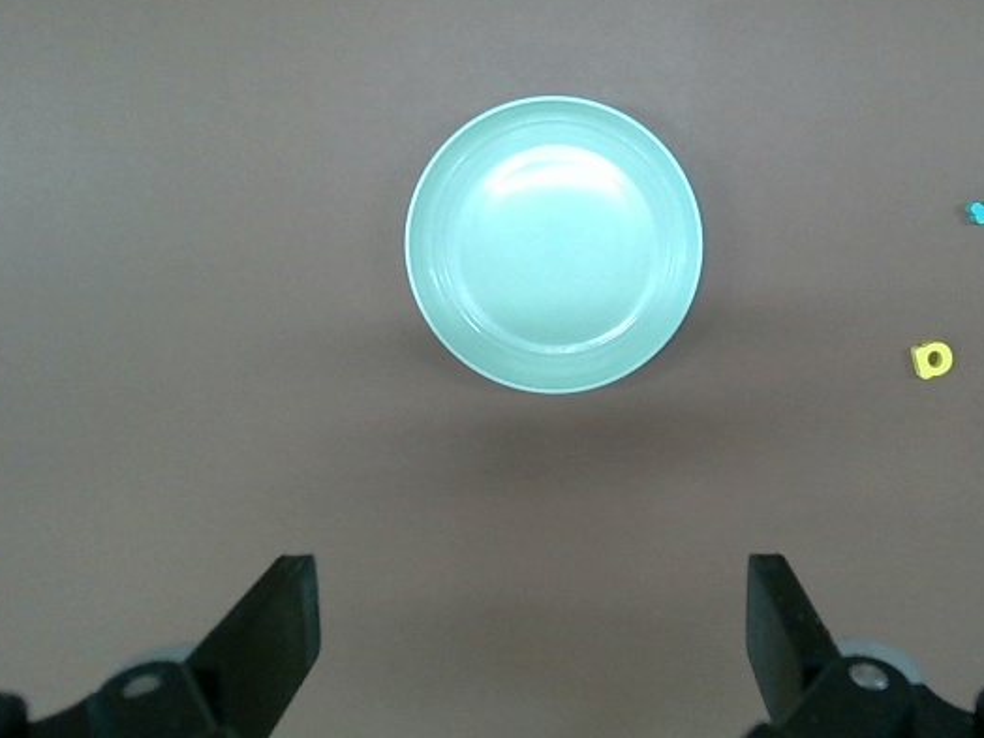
**Question:** fingertips—the smooth mint plate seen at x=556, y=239 distance? Tell me briefly.
**Answer:** approx 352 mm

